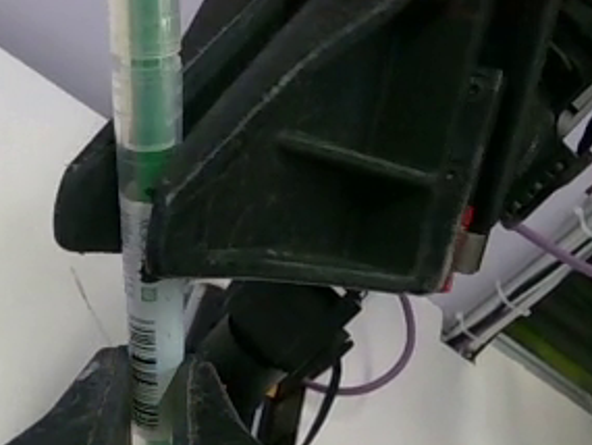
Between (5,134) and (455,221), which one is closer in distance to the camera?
(455,221)

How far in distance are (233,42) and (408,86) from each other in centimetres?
4.3

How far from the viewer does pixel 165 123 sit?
118mm

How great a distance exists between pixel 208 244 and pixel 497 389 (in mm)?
819

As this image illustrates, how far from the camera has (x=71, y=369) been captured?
552mm

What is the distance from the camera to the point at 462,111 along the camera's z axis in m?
0.176

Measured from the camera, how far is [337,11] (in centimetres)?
15.0

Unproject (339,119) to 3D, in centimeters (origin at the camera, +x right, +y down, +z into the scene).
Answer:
(0.8, -1.9, 16.1)

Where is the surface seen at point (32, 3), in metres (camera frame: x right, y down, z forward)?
(-0.255, -0.212, 0.777)

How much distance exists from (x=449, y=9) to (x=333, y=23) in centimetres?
3.5

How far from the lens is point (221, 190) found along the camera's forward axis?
0.420 feet

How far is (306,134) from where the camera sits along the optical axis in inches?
5.89

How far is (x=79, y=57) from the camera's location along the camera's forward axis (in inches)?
31.52

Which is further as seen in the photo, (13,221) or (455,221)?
(13,221)

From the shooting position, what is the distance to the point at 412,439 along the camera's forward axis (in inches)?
29.31

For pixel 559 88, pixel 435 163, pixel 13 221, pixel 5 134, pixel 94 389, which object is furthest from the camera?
pixel 5 134

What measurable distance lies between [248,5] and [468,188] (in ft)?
0.197

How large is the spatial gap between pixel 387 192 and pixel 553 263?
2.348 ft

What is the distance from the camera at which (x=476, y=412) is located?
2.761 ft

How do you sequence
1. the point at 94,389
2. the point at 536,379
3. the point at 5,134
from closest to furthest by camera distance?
the point at 94,389
the point at 5,134
the point at 536,379

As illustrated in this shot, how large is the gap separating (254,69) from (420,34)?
49 mm

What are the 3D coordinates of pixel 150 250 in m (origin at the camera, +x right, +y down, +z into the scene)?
(-0.021, 0.004, 0.118)
